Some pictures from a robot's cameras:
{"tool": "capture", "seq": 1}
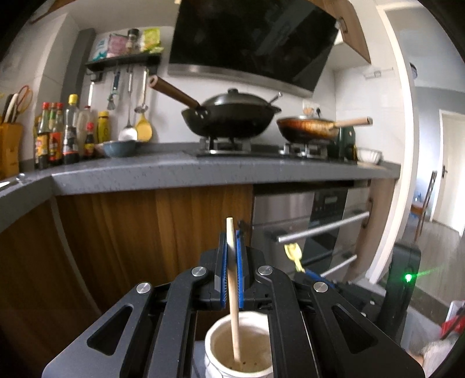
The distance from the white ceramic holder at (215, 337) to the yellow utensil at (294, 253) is 15.8 cm.
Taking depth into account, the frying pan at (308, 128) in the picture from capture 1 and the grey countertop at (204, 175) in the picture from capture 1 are 55.7 cm apart.
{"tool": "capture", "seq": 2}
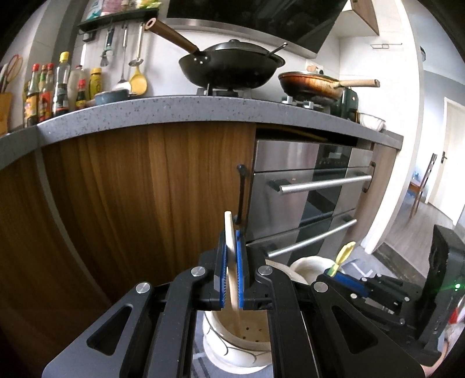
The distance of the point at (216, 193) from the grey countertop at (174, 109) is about 20.2 cm.
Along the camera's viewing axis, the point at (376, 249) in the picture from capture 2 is 101.6 cm out.
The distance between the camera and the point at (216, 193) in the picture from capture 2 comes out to 39.4 cm.
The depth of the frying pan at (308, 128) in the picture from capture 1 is 67.3 cm.
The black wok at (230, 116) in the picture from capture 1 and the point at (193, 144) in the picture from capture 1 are 39.6 cm apart.
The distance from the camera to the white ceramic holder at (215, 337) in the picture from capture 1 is 13.9 cm.
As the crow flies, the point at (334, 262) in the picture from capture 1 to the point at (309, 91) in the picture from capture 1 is 102.1 cm.
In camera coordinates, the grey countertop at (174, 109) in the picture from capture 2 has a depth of 25.8 cm.
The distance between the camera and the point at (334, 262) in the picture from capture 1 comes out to 65.1 cm.
